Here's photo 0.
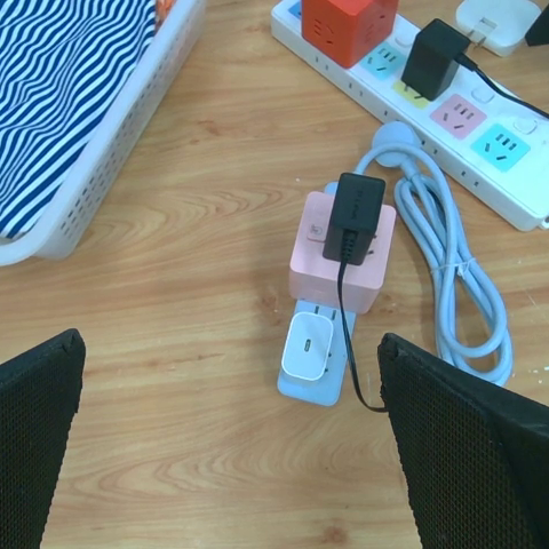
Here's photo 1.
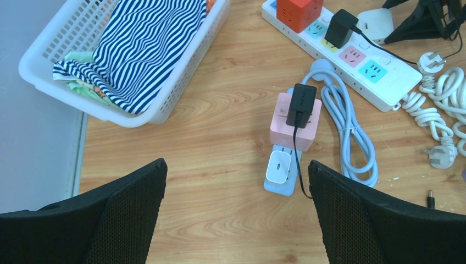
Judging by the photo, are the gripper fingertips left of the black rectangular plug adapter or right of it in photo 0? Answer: left
